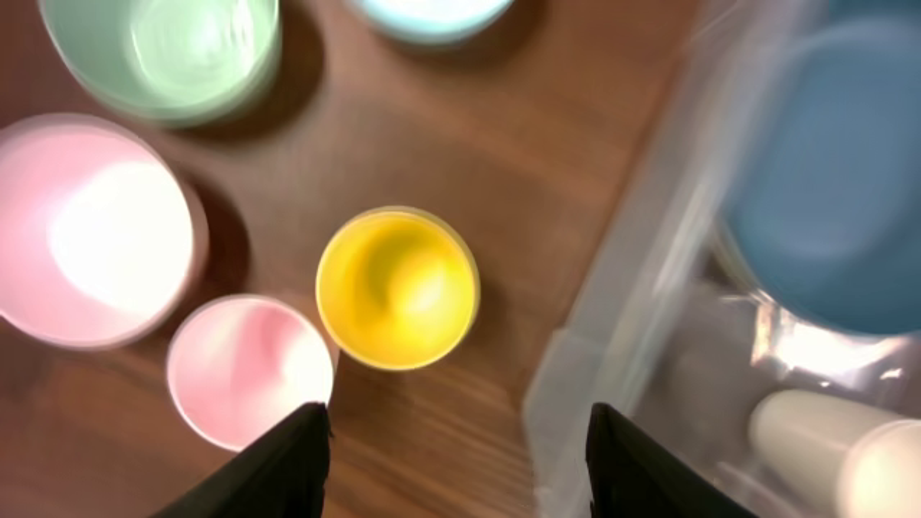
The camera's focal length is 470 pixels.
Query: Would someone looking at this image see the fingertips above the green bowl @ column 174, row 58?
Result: No.
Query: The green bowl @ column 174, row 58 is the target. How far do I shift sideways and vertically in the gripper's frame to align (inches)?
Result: Aligning the claw with the green bowl @ column 174, row 58 in the end effector's frame takes 7.1 inches to the left and 2.3 inches up.
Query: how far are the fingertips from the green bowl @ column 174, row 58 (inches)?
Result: The fingertips are 12.1 inches from the green bowl @ column 174, row 58.
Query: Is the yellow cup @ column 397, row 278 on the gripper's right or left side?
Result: I'd say left.
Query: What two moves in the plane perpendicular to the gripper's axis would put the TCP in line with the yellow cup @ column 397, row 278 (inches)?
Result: The alignment correction needed for the yellow cup @ column 397, row 278 in the gripper's own frame is 1.6 inches to the left and 2.8 inches down.
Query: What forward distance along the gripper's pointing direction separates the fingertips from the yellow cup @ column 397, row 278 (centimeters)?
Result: 19.7 centimeters more.
